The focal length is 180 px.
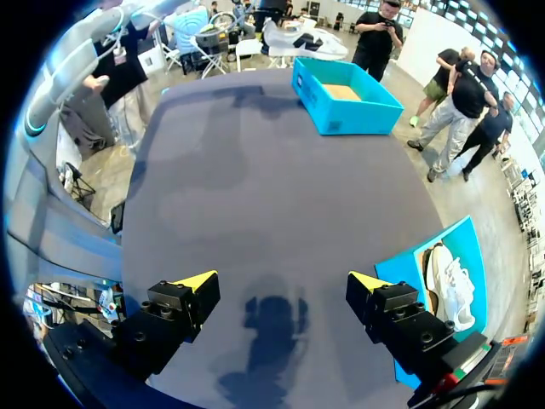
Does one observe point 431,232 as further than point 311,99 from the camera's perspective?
No

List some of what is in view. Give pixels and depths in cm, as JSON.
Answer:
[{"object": "landmark shoebox", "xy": [341, 115], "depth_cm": 45.3}]

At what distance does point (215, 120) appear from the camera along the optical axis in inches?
21.01

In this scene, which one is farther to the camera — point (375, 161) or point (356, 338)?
point (375, 161)

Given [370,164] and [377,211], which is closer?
[377,211]

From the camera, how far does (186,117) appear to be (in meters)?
0.54

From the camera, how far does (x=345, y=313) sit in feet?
1.07

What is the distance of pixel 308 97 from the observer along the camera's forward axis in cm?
53.2

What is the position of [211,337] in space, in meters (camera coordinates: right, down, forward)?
(-0.153, 0.271, 0.285)

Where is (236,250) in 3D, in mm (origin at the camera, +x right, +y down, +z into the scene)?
(-103, 87, 370)

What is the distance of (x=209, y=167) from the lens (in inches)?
17.77

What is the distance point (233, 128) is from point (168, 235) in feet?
1.24

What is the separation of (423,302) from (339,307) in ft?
0.59

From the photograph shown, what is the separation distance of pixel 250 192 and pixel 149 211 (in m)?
0.29

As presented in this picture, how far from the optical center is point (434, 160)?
1.69 metres

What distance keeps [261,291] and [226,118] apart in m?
0.55

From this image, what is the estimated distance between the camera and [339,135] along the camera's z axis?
0.54 meters

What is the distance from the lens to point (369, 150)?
0.52m
